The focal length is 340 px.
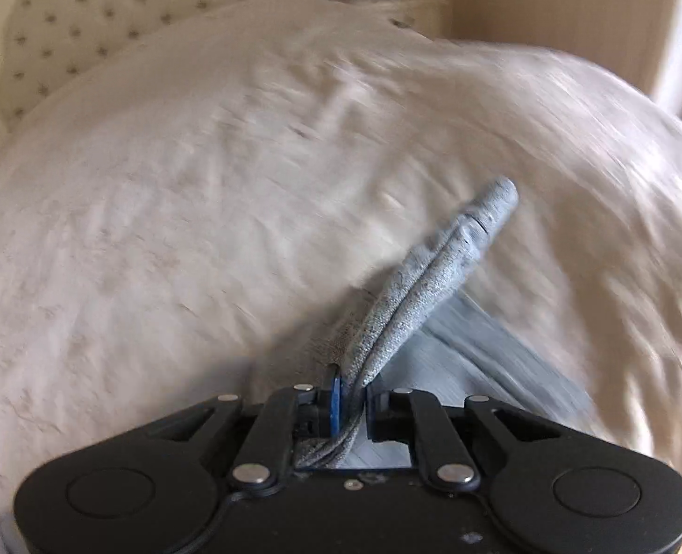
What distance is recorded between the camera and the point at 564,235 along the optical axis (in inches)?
10.20

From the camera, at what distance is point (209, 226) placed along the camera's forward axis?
0.35 meters

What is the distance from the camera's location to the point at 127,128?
22.13 inches

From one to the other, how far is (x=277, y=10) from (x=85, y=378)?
1.16 m

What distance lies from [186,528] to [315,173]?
0.37 metres

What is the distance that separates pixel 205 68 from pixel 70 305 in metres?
0.62

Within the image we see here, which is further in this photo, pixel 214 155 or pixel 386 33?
pixel 386 33

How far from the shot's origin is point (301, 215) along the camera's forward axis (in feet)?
1.11

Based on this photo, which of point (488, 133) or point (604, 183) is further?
point (488, 133)

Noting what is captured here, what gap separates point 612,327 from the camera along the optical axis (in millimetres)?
216

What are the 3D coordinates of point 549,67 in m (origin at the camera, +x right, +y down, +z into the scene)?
(0.254, -0.265, 0.317)

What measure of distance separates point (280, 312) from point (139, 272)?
177 mm

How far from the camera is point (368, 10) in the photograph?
30.69 inches

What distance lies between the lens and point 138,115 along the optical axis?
589 millimetres

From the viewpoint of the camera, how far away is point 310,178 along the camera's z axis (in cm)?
36.7

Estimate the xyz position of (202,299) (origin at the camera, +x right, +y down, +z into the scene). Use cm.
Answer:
(-12.7, 2.0, 30.2)

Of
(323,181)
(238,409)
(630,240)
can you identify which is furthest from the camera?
(323,181)
